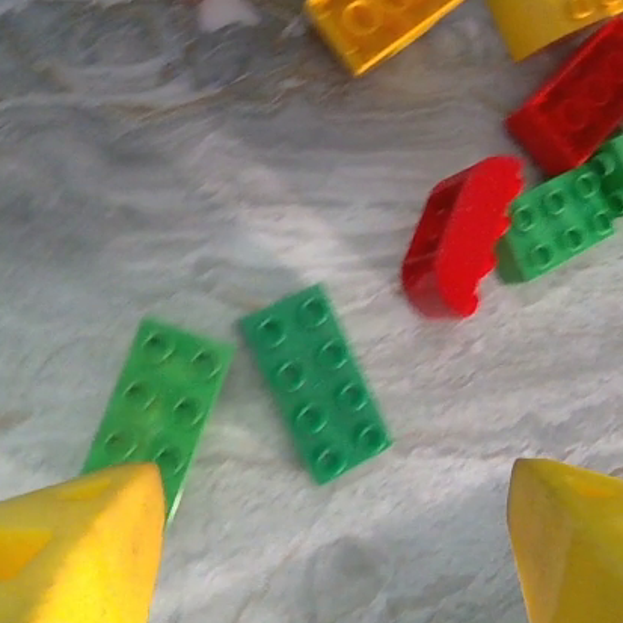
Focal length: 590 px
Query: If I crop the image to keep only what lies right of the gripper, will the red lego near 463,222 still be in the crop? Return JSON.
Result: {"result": "yes"}
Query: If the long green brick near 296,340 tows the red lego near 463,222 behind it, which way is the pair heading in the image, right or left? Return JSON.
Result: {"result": "left"}
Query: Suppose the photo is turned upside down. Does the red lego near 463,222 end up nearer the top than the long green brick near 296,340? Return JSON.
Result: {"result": "no"}
